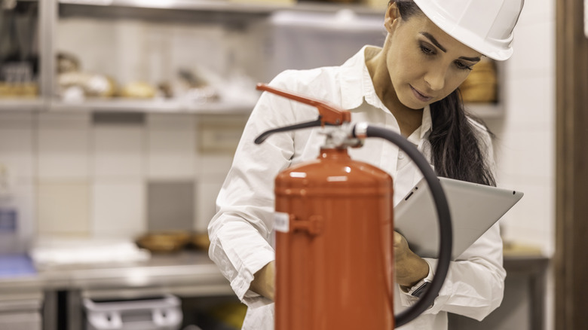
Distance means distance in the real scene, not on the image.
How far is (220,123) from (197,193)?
0.32 meters

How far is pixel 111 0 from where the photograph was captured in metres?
2.52

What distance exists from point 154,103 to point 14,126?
0.62 metres

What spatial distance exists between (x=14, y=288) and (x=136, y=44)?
1.18 m

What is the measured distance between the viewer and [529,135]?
276cm

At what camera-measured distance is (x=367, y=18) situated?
2.69 metres

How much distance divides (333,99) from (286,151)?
124mm

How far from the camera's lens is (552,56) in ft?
8.58

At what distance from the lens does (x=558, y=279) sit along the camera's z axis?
2623 millimetres

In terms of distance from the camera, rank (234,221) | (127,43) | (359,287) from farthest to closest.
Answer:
(127,43) → (234,221) → (359,287)

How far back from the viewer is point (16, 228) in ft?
8.90

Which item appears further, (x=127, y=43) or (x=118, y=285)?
(x=127, y=43)

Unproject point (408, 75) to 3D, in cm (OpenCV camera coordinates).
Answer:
(17, -13, 99)

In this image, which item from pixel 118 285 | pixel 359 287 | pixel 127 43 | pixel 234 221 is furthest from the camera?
pixel 127 43

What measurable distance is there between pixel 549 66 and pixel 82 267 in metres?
1.87

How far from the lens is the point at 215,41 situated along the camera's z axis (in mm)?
2990

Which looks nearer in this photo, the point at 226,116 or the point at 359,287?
the point at 359,287

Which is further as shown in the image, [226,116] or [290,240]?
[226,116]

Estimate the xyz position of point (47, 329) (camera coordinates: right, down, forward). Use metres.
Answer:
(-0.79, 0.52, 2.18)

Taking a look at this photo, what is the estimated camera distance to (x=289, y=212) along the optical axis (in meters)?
0.70

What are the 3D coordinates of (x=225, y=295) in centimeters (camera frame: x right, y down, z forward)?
(-27, 50, 264)

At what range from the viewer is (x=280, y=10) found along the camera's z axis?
2678 mm

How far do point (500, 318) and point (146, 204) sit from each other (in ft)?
6.38
